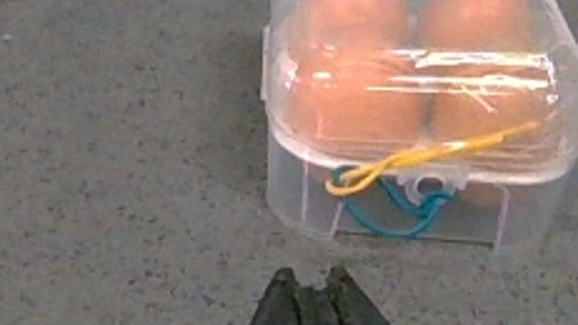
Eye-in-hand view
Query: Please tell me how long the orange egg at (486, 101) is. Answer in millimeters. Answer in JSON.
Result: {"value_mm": 36}
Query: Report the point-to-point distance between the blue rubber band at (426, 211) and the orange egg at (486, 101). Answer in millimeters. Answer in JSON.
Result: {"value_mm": 40}
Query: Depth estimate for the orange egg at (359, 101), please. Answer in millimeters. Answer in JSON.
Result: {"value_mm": 302}
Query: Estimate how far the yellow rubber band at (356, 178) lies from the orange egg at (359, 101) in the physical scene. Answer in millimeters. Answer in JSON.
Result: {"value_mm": 24}
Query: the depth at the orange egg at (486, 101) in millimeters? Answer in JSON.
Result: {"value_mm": 302}
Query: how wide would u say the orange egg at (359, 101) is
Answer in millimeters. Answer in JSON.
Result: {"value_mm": 41}
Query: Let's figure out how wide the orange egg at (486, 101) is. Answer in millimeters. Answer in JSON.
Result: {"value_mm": 21}
